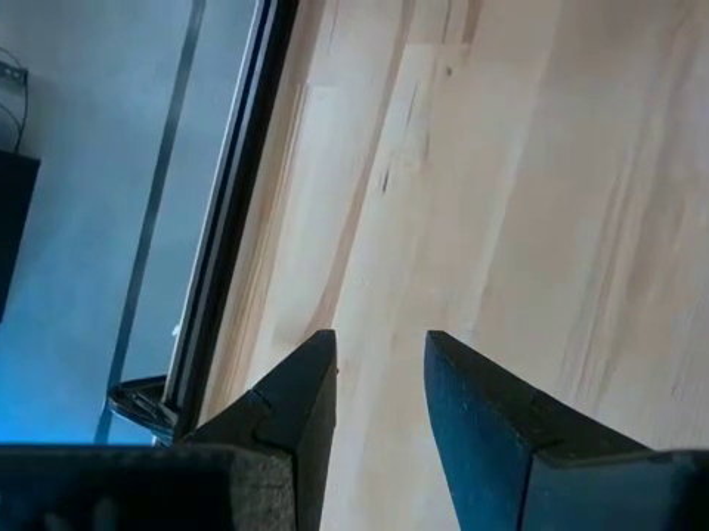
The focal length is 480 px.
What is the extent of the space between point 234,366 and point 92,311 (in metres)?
1.92

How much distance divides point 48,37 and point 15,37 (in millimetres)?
388

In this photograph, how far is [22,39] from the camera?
253.5cm

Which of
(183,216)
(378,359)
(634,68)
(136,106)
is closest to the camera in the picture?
(634,68)

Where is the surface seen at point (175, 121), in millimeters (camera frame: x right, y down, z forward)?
(-680, -545, 1794)

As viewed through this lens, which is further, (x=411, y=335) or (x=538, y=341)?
(x=411, y=335)

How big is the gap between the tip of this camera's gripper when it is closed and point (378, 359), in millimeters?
183

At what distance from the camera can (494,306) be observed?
256 millimetres

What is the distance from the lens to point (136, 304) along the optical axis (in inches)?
71.99

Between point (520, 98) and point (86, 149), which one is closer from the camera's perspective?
point (520, 98)

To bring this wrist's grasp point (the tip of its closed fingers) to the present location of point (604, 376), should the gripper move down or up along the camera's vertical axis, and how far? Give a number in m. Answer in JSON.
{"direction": "down", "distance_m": 0.033}

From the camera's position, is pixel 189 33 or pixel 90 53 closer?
pixel 189 33

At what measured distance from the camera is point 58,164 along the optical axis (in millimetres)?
2225

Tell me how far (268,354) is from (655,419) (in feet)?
0.75

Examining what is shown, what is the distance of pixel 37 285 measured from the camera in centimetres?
222.5

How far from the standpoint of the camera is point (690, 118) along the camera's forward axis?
0.717ft

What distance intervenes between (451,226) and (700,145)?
12.0 centimetres

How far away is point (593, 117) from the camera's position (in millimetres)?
239

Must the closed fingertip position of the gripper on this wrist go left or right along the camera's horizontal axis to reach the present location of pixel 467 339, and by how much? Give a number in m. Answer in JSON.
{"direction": "right", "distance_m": 0.054}

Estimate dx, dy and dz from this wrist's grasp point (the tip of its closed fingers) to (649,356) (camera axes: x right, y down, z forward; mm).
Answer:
(127, 21, 109)

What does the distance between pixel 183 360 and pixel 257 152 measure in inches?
6.47

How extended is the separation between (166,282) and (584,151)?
1.72m

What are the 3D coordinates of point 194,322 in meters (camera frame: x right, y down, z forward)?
(-0.119, 0.042, 0.352)

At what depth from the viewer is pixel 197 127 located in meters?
1.72

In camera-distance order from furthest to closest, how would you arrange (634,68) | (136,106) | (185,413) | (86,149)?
(86,149) > (136,106) > (185,413) > (634,68)

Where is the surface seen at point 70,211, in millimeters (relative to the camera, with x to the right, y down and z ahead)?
(-1294, -245, 2136)

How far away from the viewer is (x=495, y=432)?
0.07 m
